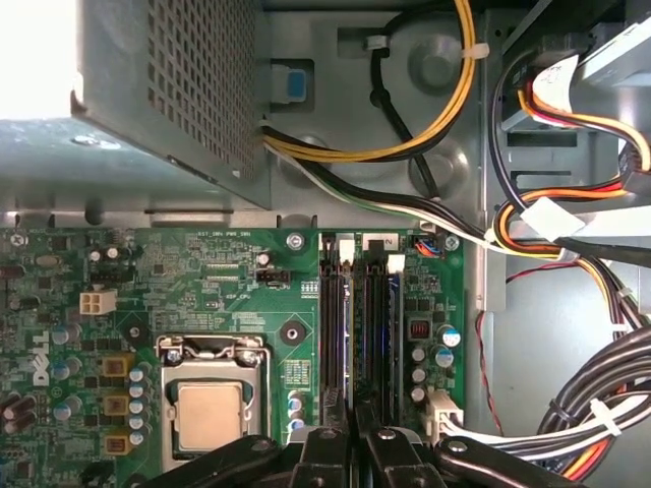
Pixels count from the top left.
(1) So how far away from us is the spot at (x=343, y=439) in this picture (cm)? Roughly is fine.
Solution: 10
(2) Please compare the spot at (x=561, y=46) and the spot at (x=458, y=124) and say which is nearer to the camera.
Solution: spot at (x=561, y=46)
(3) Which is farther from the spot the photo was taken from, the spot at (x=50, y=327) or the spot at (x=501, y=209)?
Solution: spot at (x=50, y=327)
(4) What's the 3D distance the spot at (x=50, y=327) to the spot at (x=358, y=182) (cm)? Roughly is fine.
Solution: 16
